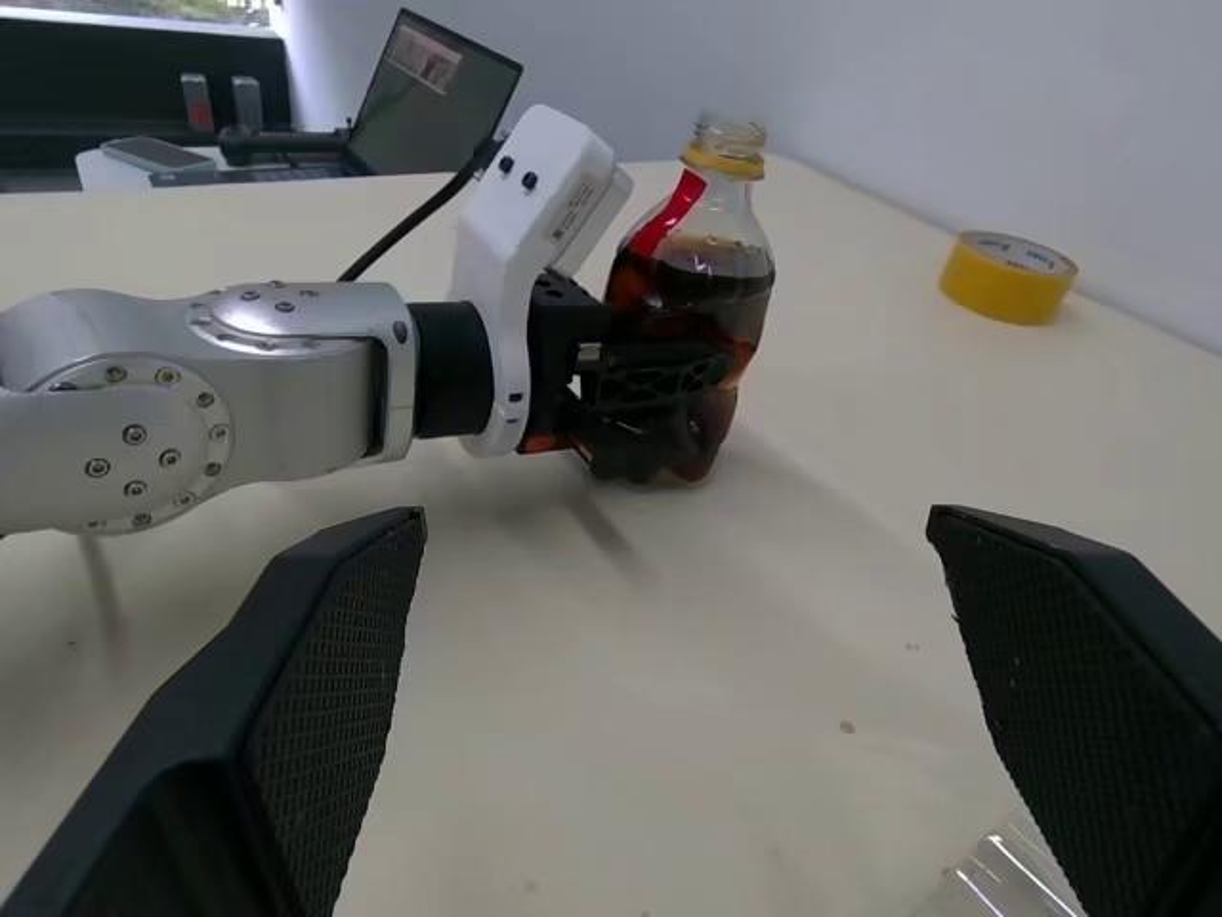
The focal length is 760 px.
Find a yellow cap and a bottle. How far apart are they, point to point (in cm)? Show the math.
Yellow cap: pixel (1007, 277), depth ≈ 53.7 cm
Bottle: pixel (694, 272), depth ≈ 27.8 cm
Offset across the image ≈ 26.5 cm
Depth offset = 53.7 − 27.8 = 25.9 cm
Total distance = √(offset across the image² + depth offset²) = √(26.5² + 25.9²) = 37.1 cm
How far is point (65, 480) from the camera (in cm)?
18.9
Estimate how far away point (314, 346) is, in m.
0.219
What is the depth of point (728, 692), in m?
0.262
